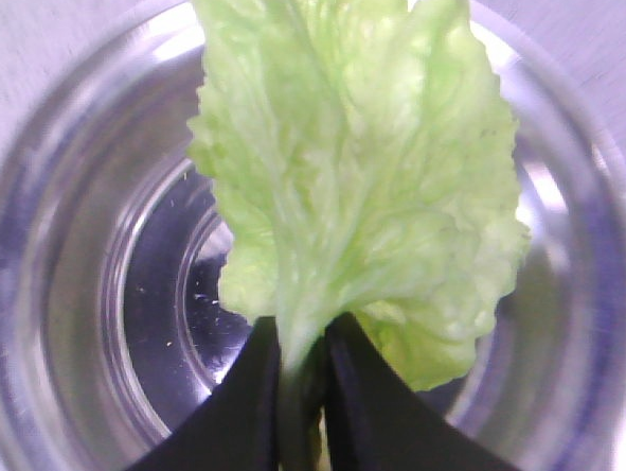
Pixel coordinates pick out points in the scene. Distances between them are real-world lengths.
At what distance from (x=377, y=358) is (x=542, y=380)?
0.118 metres

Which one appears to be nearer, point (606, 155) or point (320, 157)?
point (320, 157)

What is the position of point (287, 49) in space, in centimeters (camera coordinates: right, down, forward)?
(-0.5, -3.8, 10.7)

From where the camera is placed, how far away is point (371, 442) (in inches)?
2.79

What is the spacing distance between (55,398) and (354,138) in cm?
14.6

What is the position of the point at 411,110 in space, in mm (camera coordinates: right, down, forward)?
(21, -27, 111)

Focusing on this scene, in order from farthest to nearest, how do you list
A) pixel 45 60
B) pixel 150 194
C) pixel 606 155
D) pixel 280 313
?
pixel 45 60 > pixel 150 194 > pixel 606 155 > pixel 280 313

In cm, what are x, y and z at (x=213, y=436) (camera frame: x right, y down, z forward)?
(-1.3, 2.7, 7.2)

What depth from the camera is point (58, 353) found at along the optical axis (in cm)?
19.4

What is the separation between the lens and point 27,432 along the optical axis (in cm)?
18.0

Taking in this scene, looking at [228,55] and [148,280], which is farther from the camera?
[148,280]

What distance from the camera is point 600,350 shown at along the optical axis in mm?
173

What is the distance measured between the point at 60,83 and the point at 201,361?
14.3cm

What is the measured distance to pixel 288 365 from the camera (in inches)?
3.81

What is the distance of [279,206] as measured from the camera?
10.9cm

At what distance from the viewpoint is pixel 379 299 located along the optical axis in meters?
0.109

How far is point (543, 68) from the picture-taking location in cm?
17.5

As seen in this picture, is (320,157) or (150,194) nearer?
(320,157)

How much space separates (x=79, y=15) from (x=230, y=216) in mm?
280

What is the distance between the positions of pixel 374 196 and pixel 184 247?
7.25 inches

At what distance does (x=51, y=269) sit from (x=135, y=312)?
6.6 cm

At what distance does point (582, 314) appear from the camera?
0.578 ft

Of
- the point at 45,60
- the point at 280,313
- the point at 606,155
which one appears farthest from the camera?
the point at 45,60
